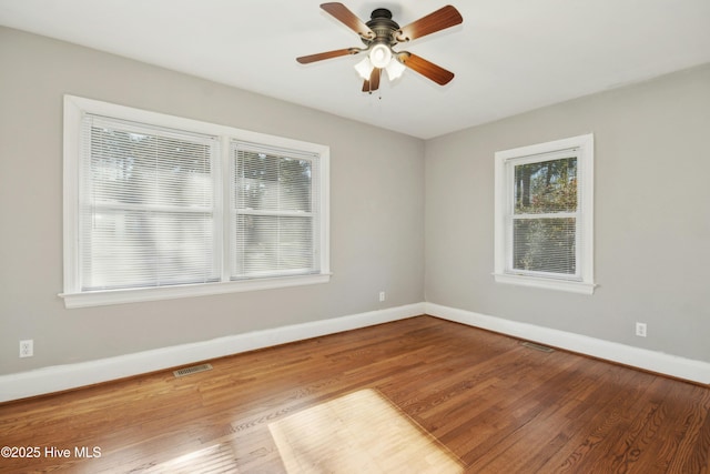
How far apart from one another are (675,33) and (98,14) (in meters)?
4.00

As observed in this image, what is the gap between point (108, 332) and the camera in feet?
8.52

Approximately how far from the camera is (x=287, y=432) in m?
1.96

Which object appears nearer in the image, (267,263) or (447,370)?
(447,370)

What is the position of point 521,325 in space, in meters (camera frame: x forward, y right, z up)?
(3.74, 1.95, -1.04)

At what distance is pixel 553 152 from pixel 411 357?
271 cm

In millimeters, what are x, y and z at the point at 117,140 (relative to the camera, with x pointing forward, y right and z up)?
(2652, -1970, 799)

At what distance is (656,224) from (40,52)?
5183mm

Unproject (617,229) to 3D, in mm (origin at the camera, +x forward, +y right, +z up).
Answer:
(3068, 2513, 74)

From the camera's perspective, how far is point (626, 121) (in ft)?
9.92

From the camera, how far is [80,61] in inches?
98.2

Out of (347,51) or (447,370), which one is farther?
(447,370)

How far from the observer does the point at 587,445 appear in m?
1.85

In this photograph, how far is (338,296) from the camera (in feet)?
13.0

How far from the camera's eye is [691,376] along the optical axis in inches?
104

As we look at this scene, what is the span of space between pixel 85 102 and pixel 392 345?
11.5 feet

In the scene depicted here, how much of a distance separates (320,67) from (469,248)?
9.48 ft

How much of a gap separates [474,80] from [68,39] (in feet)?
10.9

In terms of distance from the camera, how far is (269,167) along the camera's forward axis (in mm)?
3443

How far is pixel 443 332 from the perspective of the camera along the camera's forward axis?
3988mm

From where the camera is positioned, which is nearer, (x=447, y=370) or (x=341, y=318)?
(x=447, y=370)

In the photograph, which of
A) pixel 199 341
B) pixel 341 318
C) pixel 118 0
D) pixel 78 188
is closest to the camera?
pixel 118 0

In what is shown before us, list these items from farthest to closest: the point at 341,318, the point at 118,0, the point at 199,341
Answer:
the point at 341,318 → the point at 199,341 → the point at 118,0
